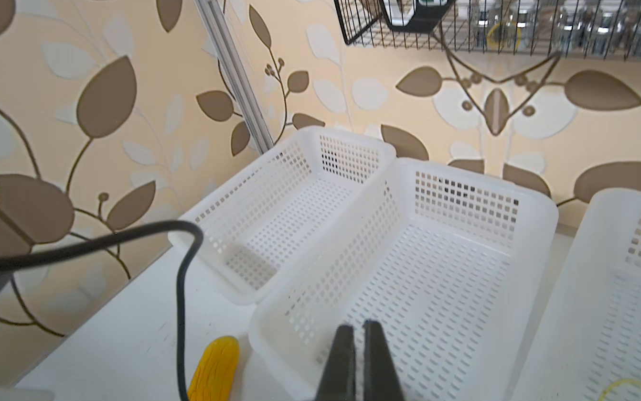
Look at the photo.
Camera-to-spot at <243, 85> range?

79.3 cm

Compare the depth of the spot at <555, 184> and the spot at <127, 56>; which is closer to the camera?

the spot at <555, 184>

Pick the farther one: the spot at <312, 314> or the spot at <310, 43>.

the spot at <310, 43>

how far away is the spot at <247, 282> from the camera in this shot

57.8 cm

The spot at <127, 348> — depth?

57.2 cm

